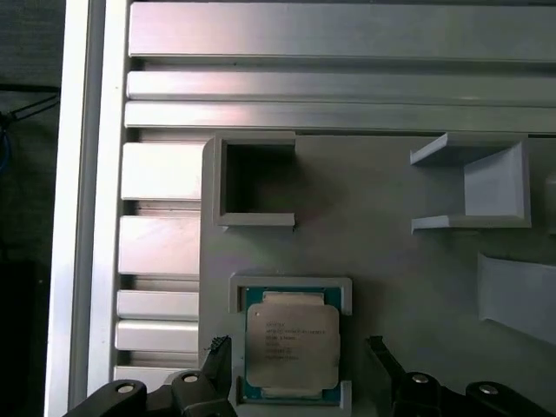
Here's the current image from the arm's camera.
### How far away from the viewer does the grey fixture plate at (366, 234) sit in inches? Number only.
6.9

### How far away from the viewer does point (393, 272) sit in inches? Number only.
6.8

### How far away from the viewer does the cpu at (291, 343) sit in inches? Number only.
6.2

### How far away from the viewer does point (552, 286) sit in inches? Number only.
5.0

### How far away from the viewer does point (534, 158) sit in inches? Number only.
6.9

